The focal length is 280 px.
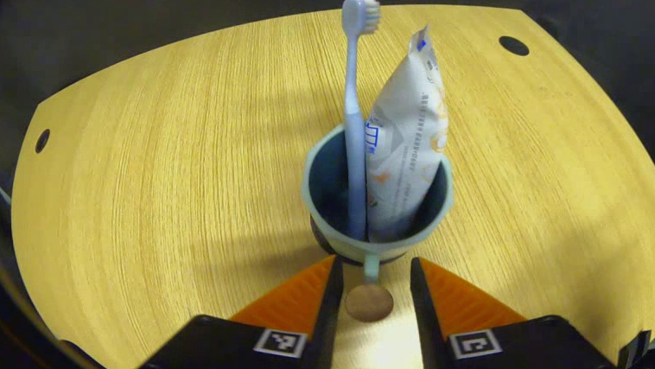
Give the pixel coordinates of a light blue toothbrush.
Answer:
(354,105)

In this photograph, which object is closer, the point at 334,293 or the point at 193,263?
the point at 334,293

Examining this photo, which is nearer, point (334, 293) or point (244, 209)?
point (334, 293)

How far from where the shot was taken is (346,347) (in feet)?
0.676

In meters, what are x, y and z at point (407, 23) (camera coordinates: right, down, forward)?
(0.116, -0.281, 0.347)

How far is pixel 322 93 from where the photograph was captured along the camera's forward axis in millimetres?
308

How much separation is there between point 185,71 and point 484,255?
1.499 ft

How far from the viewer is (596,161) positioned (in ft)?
0.802

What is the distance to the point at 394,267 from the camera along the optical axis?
22.7 centimetres

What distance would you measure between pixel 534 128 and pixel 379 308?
30.8 cm

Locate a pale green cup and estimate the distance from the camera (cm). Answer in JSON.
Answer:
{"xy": [342, 244], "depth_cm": 15.0}

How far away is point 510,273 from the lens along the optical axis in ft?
0.701

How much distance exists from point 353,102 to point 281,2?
31.4 cm

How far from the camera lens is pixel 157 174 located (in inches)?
11.03

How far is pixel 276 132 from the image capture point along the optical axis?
0.954 feet

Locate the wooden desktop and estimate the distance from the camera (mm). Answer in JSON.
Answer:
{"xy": [170, 175], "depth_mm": 278}

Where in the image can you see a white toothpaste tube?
(407, 131)

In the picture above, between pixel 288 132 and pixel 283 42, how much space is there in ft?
0.569

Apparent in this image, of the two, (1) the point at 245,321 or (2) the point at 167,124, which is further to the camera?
(2) the point at 167,124

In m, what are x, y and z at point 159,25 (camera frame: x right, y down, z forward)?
(-0.262, -0.241, 0.284)

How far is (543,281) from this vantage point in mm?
204
